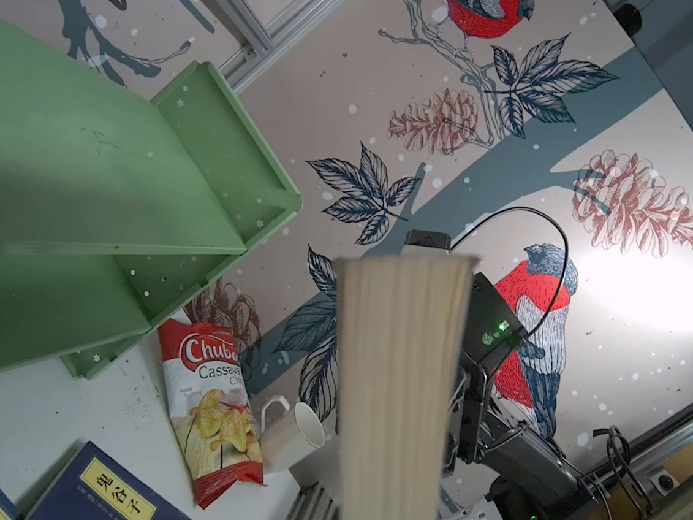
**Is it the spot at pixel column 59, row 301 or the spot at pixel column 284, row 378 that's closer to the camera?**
spot at pixel column 59, row 301

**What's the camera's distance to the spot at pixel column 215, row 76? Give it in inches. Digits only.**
19.5

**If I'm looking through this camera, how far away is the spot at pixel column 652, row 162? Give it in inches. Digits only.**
27.5

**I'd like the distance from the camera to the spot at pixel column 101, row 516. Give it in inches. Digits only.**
17.3

